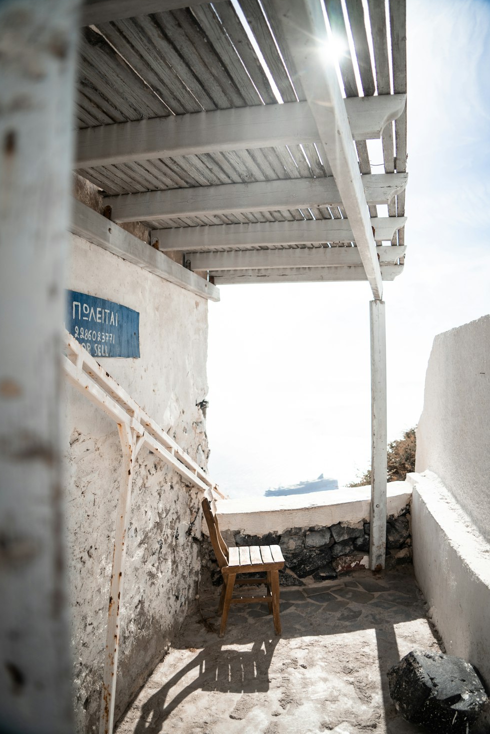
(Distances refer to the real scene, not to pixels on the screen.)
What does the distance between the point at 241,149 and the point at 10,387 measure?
7.88ft

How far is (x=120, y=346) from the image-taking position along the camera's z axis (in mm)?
3406

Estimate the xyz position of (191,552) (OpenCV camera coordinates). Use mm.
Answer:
(-546, 1904, 4776)

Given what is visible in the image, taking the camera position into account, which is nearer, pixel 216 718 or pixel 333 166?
pixel 333 166

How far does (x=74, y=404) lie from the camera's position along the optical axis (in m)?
2.77

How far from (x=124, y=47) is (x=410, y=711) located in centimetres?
378

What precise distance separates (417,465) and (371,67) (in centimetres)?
563

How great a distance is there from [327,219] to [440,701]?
11.2 feet

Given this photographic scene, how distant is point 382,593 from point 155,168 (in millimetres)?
4413

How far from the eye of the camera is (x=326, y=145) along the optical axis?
6.86ft

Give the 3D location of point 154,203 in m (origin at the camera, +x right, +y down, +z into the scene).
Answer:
(-0.65, -1.18, 3.35)

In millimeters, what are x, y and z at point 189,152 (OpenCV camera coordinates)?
(-286, -1103, 2385)

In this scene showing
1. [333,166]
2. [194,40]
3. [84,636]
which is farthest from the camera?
[84,636]

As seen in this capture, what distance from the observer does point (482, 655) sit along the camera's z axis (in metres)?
2.77

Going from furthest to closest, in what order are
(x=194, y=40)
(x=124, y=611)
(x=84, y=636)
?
(x=124, y=611), (x=84, y=636), (x=194, y=40)

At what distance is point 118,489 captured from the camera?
327cm

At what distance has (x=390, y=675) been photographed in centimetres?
311

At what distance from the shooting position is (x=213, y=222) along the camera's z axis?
13.0ft

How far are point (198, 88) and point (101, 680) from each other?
3.43 meters

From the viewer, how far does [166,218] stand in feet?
11.4

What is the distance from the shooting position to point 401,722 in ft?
9.51

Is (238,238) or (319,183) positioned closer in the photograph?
(319,183)

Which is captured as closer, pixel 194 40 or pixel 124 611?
pixel 194 40
